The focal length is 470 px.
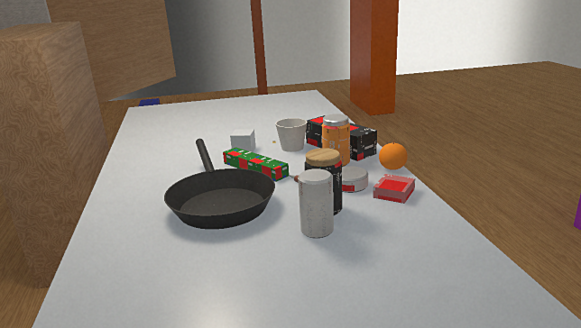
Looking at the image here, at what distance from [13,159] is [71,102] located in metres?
0.335

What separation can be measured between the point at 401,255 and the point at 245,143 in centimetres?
64.3

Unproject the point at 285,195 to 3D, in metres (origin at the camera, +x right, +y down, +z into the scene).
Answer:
(-0.011, 0.073, 1.085)

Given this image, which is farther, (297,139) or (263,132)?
(263,132)

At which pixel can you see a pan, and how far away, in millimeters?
(219, 195), 1091 millimeters

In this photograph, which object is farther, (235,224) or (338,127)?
(338,127)

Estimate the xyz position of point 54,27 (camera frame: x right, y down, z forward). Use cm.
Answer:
(-104.0, -60.1, 212.9)

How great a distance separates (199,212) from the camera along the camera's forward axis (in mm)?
1020

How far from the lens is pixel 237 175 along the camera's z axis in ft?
3.702

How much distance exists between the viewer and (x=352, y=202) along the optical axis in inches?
40.60

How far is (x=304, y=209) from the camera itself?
2.888ft

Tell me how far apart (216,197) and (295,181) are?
0.196 meters

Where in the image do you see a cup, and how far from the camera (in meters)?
(291, 134), 1.317 meters

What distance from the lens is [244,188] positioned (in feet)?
3.667

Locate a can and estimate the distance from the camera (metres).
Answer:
(354,179), 1.063 metres

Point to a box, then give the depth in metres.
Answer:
(394, 188), 1.018 metres

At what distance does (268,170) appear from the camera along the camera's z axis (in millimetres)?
1163

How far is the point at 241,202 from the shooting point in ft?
3.457

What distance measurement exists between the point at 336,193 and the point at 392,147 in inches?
10.91

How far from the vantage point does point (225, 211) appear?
3.336 ft

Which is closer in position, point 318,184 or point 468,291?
point 468,291
